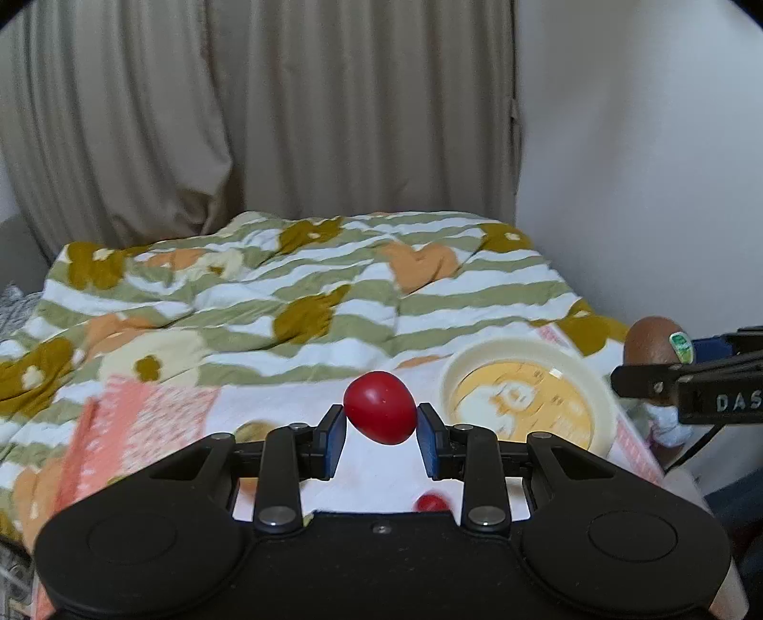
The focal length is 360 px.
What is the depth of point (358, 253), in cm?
101.3
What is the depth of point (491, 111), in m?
1.176
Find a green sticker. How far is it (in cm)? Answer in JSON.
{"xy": [682, 345], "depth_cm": 15.1}
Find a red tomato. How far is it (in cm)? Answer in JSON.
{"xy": [380, 405], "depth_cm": 14.4}
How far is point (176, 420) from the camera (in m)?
0.366
